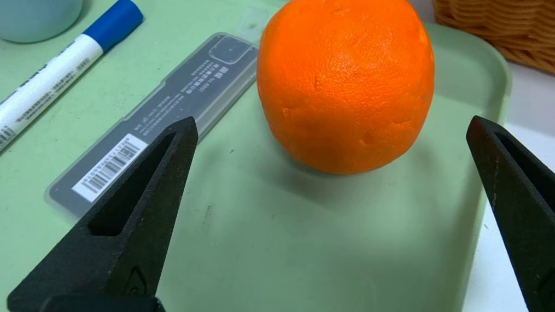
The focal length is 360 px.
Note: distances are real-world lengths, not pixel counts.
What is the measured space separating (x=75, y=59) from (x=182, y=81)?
7.1 cm

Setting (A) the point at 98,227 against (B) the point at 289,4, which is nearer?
(A) the point at 98,227

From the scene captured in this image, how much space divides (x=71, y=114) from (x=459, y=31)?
0.750 feet

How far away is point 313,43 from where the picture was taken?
0.12 m

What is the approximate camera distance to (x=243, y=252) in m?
0.15

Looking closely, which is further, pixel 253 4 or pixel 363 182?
pixel 253 4

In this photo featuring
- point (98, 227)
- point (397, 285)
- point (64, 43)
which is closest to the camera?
point (98, 227)

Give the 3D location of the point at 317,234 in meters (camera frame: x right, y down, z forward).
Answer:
(0.018, 0.034, 0.157)

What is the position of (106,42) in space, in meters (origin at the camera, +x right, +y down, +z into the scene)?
(-0.107, -0.071, 0.228)

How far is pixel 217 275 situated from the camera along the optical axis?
15.0 centimetres

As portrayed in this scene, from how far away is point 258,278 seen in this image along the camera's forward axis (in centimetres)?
14.8

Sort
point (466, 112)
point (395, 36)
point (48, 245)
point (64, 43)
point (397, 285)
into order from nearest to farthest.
point (395, 36), point (397, 285), point (48, 245), point (466, 112), point (64, 43)

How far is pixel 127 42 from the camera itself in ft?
0.79

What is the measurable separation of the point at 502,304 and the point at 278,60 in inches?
5.04

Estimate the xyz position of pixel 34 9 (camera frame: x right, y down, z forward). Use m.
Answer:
(-0.148, -0.090, 0.224)

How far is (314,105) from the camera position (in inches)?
4.66

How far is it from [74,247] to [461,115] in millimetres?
183

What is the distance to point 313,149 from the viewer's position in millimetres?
132

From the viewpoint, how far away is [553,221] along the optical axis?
77mm

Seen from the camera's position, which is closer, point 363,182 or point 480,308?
point 480,308

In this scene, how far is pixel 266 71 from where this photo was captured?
12.8 cm

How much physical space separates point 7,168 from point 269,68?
15.2cm

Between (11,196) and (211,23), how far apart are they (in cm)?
15.4
